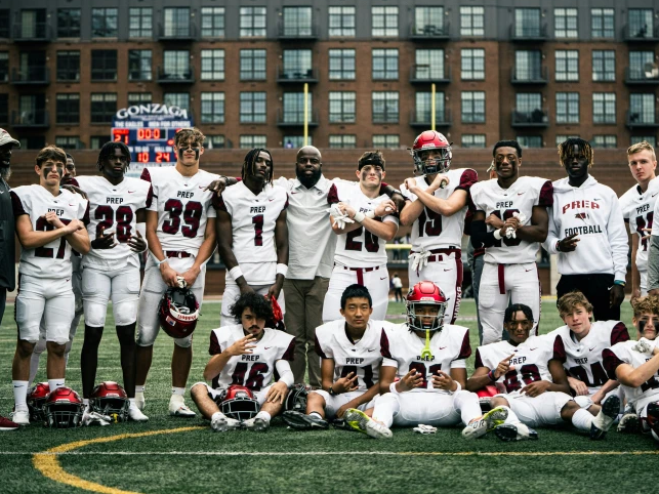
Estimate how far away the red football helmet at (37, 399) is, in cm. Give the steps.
Edge pixels: (41, 381), (33, 421)
True size ≈ 34.9 cm
Size in the image = √((41 - 33)² + (421 - 381)²) = 41 px
Focal length ≈ 880 px
Depth = focal length · true size / size in the image = 880 · 34.9 / 41 = 749.1 cm
